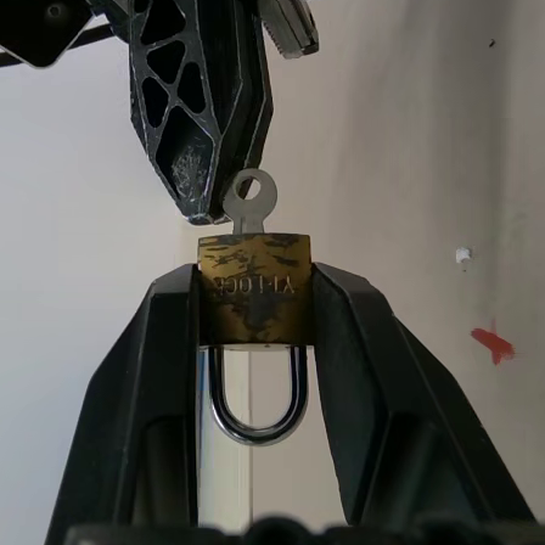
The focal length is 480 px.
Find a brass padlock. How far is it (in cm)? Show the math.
Position in the image: (256, 273)
Edge pixels: (198, 259), (309, 257)
Apparent size = √((309 - 198)² + (259 - 257)²) = 111 px
True size ≈ 2.2 cm
Distance from the camera = focal length × true size / apparent size = 480 × 2.2 / 111 = 9.5 cm
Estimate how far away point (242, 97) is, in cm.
9.7
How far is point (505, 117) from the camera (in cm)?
14.1
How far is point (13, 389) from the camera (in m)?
0.598
